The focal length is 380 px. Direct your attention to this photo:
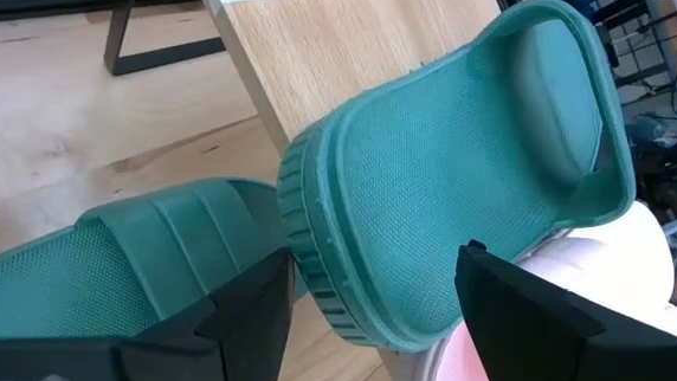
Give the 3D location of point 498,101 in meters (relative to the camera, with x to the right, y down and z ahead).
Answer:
(0.075, -0.042, 0.180)

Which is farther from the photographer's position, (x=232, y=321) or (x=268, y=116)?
(x=268, y=116)

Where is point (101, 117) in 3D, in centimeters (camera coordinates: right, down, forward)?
(-14.7, -4.5, 23.6)

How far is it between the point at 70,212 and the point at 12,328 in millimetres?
67

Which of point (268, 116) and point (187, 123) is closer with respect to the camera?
point (268, 116)

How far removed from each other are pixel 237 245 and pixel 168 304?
0.046m

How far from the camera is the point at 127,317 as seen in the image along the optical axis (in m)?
0.191

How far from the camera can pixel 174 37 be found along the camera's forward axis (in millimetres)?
273

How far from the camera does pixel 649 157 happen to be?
488 mm

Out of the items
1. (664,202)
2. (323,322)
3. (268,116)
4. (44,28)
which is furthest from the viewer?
(664,202)

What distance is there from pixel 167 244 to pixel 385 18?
0.154 metres

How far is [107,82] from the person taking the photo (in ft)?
0.792

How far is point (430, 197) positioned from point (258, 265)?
7.6 cm

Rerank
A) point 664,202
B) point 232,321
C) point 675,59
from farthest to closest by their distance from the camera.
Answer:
point 675,59
point 664,202
point 232,321

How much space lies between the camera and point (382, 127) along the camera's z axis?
133mm

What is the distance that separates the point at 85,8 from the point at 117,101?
2.33 inches

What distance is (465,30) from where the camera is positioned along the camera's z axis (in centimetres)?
22.5

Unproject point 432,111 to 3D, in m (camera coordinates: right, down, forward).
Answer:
(0.037, -0.031, 0.151)

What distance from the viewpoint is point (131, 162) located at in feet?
0.792

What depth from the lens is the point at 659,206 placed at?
1.575ft

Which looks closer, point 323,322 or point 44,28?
point 44,28

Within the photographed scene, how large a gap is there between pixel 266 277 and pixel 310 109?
0.081m

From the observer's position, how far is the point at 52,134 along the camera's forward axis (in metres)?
0.219
